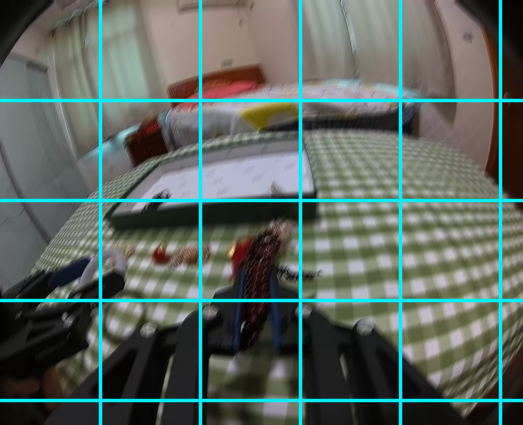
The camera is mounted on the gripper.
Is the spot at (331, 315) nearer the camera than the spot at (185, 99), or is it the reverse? the spot at (331, 315)
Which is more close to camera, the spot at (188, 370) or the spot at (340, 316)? the spot at (188, 370)
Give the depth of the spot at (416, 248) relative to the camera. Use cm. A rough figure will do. ~15cm
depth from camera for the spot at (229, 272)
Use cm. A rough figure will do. ~18cm
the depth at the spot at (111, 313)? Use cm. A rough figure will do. ~16cm
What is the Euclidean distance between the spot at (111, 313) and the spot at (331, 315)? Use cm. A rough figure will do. ~22cm
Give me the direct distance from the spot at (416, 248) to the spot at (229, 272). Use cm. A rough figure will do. ~19cm
